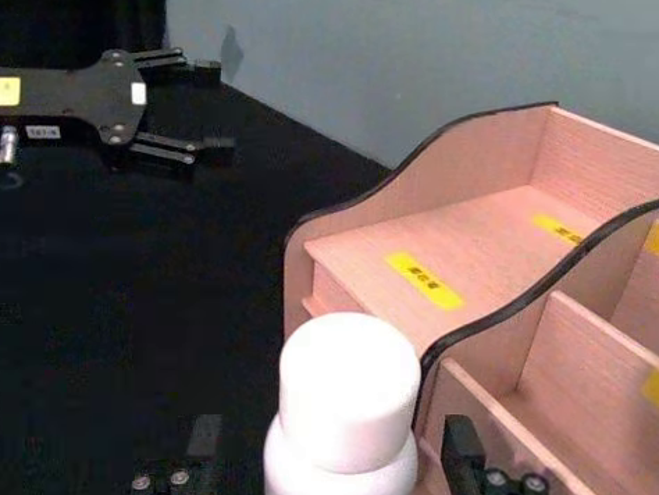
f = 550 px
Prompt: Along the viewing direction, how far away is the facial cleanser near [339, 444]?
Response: 13.0 centimeters

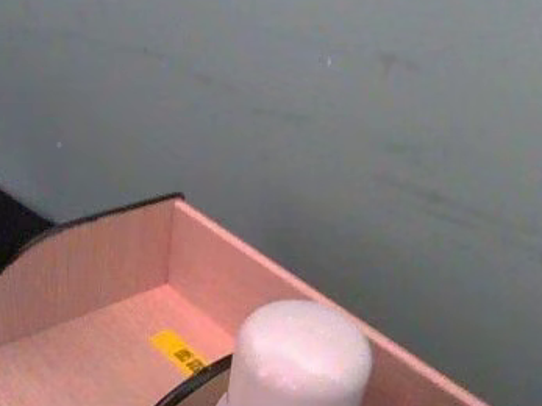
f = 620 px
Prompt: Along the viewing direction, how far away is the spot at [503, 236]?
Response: 30.1 centimeters

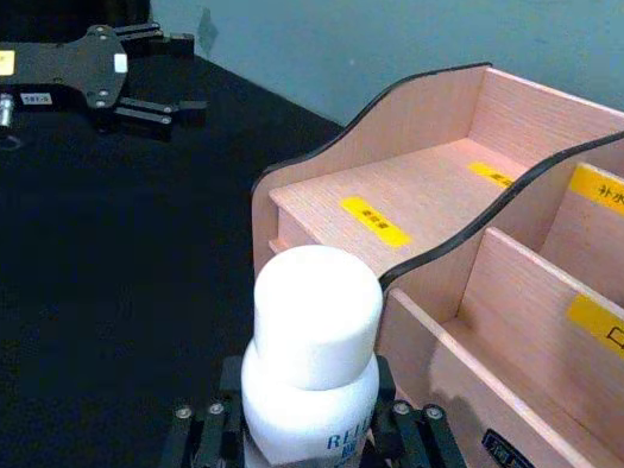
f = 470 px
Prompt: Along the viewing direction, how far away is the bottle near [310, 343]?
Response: 11.3 centimeters

